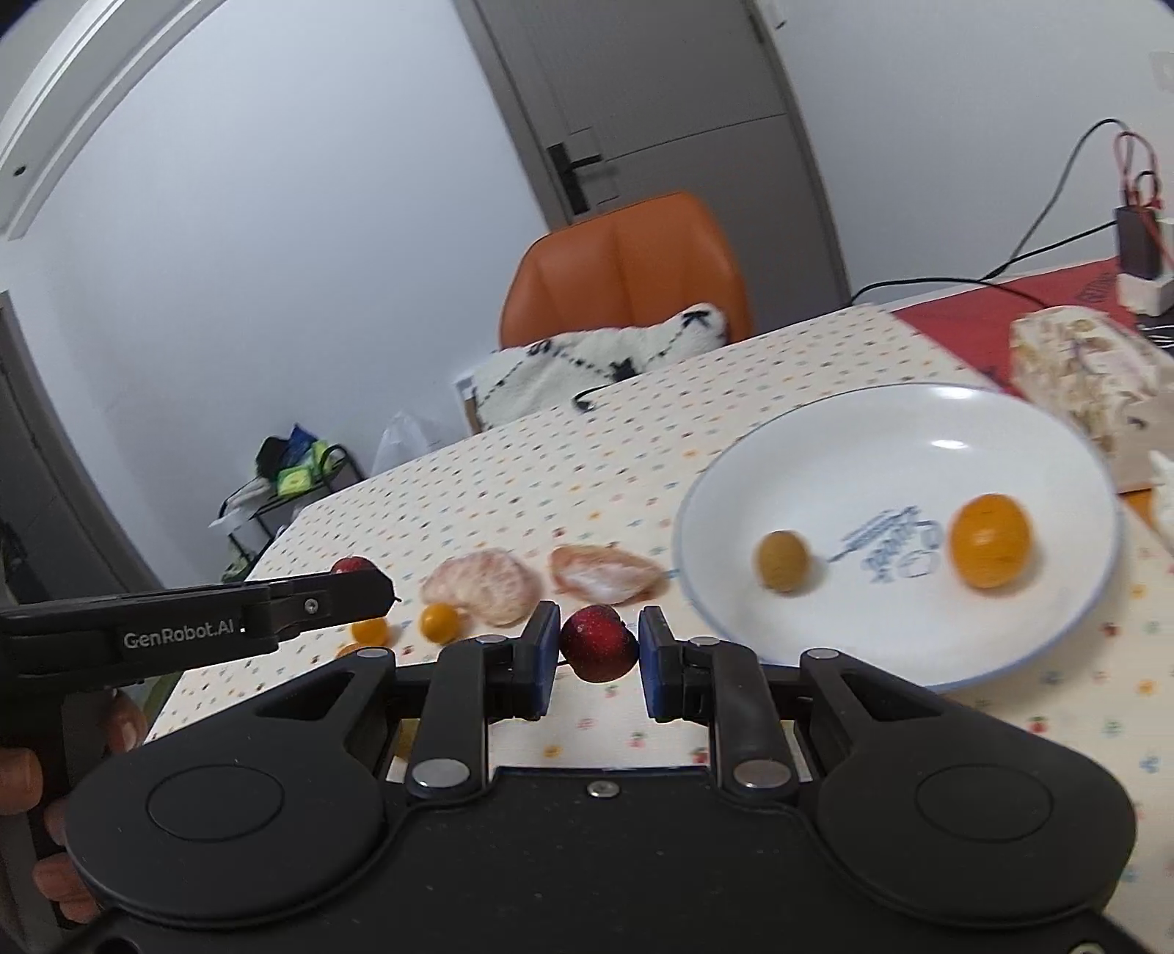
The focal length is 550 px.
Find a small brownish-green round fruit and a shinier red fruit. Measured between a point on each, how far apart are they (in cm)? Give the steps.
Small brownish-green round fruit: at (783, 562), depth ≈ 22.9 cm
Shinier red fruit: at (599, 641), depth ≈ 11.9 cm
Offset across the image ≈ 7.9 cm
Depth offset = 22.9 - 11.9 = 11.0 cm
Distance = √(offset across the image² + depth offset²) = √(7.9² + 11.0²) = 13.5 cm
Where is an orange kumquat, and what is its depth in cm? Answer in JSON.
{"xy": [990, 541], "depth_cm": 17.5}
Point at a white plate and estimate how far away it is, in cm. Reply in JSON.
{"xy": [866, 434], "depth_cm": 28.5}
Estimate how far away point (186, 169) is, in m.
1.336
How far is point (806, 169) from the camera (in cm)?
145.3
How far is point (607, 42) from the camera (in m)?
1.257
